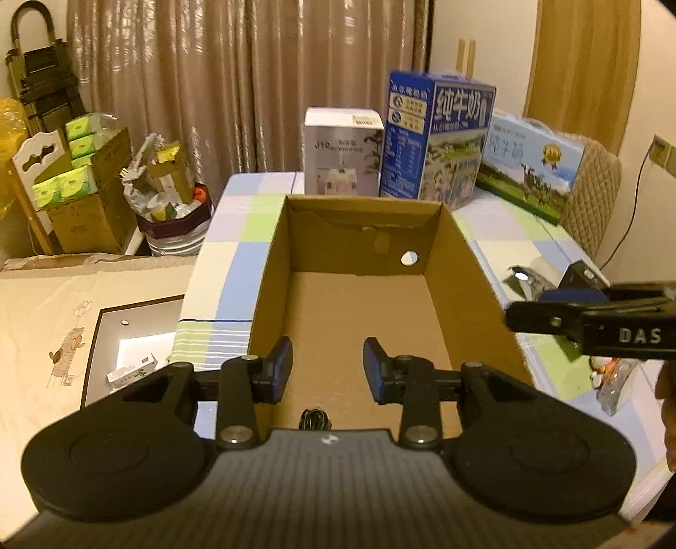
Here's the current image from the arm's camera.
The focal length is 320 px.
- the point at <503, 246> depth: 55 cm
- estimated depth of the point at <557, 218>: 61 cm
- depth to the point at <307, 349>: 37 cm
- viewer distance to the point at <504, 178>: 67 cm
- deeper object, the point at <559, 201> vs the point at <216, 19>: The point at <216, 19>
